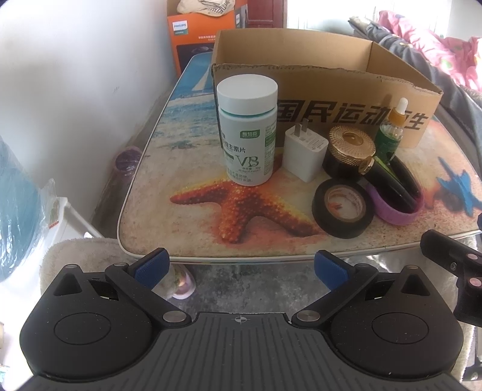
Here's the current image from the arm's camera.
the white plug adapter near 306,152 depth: 22.0 cm.
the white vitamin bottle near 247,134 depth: 19.0 cm.
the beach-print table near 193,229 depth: 21.9 cm.
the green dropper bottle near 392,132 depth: 21.9 cm.
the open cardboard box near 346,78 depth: 19.8 cm.
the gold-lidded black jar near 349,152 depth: 21.5 cm.
